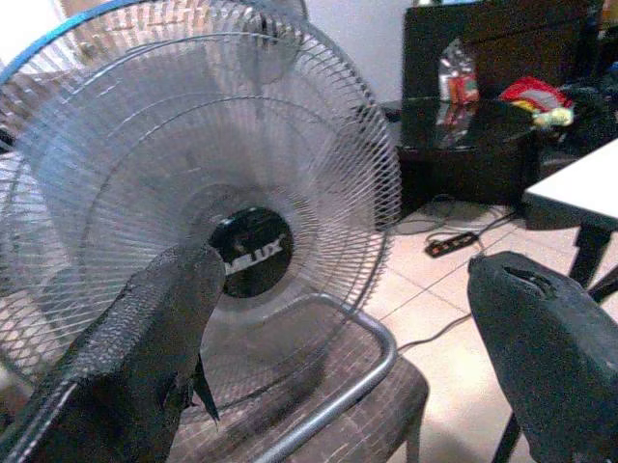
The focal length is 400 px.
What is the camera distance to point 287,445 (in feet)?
1.667

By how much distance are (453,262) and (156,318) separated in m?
1.388

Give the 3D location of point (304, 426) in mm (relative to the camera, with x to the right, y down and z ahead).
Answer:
(-11, 257, 527)

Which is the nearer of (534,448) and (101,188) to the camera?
(534,448)

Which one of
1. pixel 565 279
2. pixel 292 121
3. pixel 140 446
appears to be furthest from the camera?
pixel 292 121

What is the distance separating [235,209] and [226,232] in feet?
0.075

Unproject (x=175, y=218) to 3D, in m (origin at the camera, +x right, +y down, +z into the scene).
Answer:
(-0.103, -0.012, 0.297)

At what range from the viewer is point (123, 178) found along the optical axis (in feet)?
0.905

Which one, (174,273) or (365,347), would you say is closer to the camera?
(174,273)

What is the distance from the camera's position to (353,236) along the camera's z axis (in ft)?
1.423

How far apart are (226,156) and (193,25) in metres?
0.095

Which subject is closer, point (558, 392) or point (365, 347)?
point (558, 392)

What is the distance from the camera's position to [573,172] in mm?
547

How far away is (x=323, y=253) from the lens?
16.60 inches

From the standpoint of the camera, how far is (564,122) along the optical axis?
4.190ft

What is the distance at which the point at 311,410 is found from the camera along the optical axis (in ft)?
1.846

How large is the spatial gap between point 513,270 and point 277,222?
0.258m

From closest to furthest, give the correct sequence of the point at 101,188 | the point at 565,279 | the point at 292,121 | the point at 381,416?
the point at 565,279, the point at 101,188, the point at 292,121, the point at 381,416

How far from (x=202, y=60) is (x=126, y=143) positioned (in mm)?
82

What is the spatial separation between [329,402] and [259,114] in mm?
418

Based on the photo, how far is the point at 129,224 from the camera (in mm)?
284

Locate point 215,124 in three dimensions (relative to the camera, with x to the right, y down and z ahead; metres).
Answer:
(-0.074, -0.083, 0.300)

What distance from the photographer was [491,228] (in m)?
1.493
